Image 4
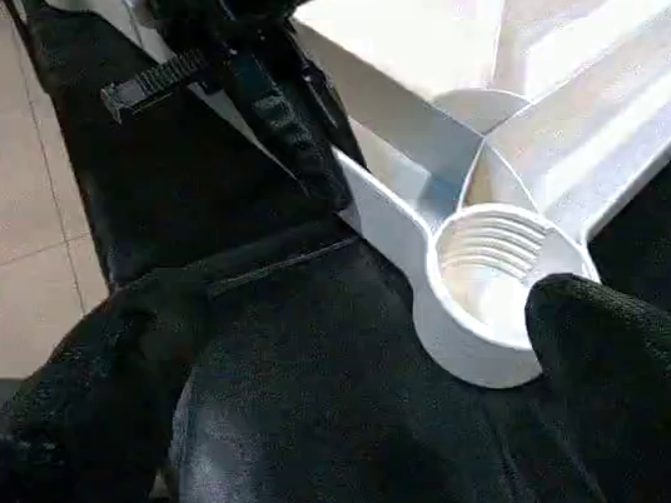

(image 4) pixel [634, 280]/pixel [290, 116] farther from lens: pixel [634, 280]
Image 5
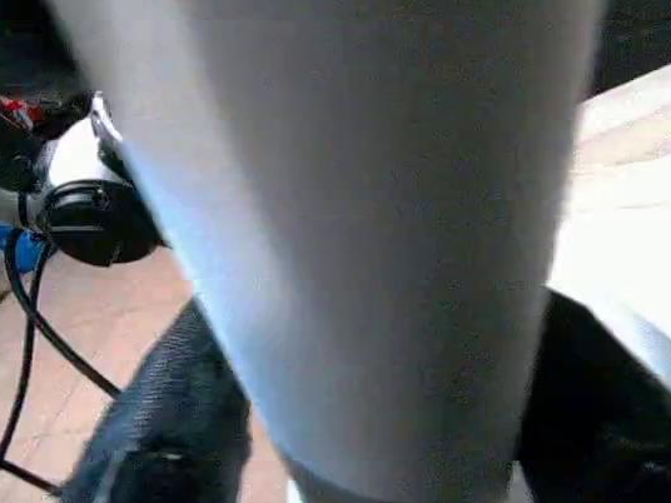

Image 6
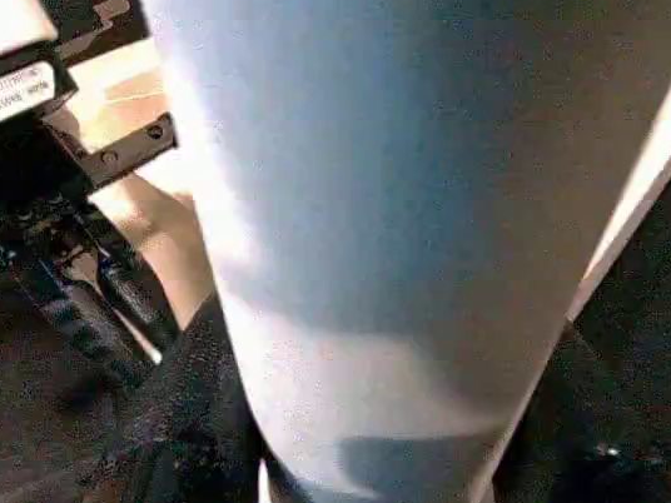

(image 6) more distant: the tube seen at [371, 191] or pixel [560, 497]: pixel [560, 497]
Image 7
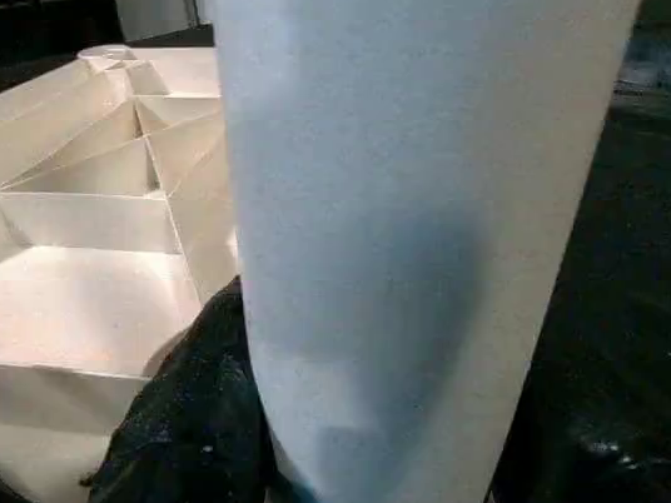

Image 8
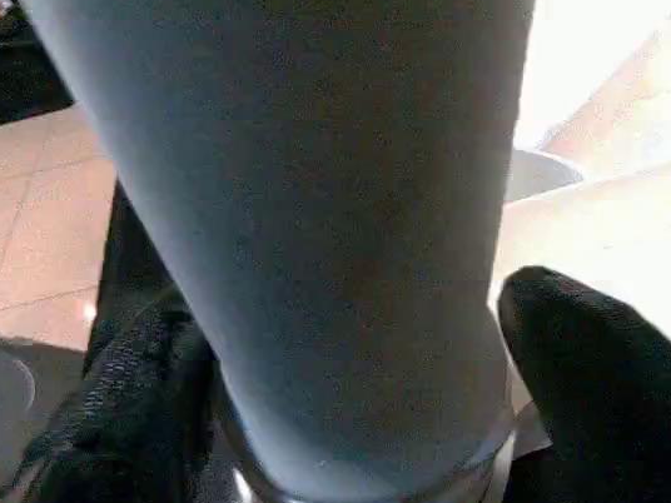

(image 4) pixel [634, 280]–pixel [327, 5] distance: 276 millimeters
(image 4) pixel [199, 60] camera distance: 200 millimeters
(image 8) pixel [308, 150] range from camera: 46 millimeters
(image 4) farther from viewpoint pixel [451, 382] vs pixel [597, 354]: pixel [451, 382]
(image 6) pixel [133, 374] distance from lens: 198 millimeters
